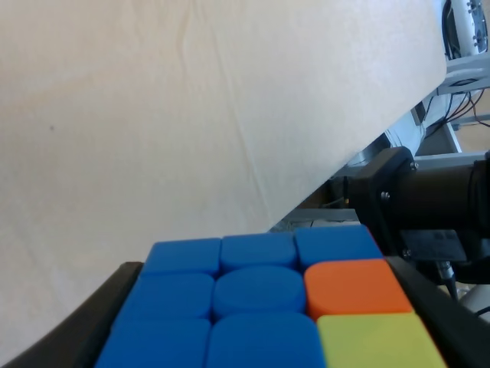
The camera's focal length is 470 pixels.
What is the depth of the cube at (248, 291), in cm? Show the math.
Physical span ≈ 1.7 cm
Edge pixels: (213, 294), (303, 288)
Span in the image = √((303 − 213)² + (294 − 288)²) = 90 px
Depth = focal length × physical span / span in the image = 470 × 1.7 / 90 = 8.9 cm
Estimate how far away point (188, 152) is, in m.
0.41
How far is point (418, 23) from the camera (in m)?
0.69
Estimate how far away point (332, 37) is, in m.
0.55
